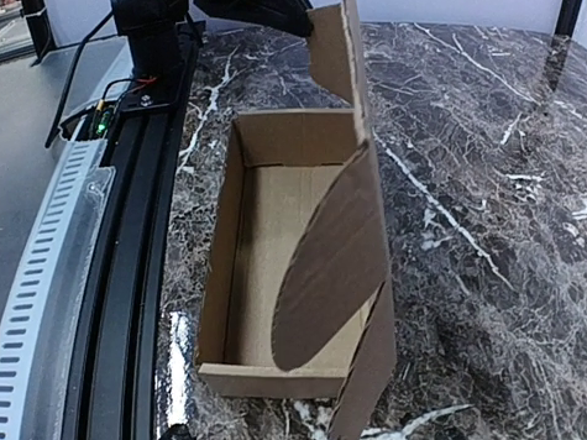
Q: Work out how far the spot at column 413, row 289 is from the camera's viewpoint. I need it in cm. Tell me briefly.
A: Maybe 27.3 cm.
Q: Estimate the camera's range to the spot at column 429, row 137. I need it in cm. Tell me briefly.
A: Around 39.8 cm.
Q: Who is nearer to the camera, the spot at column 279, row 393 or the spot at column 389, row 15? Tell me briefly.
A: The spot at column 279, row 393 sits closer.
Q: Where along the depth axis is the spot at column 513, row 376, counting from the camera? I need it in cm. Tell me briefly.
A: Looks like 22.2 cm.
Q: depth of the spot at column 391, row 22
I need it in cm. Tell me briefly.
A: Roughly 64.9 cm from the viewpoint.
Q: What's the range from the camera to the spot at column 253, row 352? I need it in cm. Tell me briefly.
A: Its depth is about 23.9 cm.
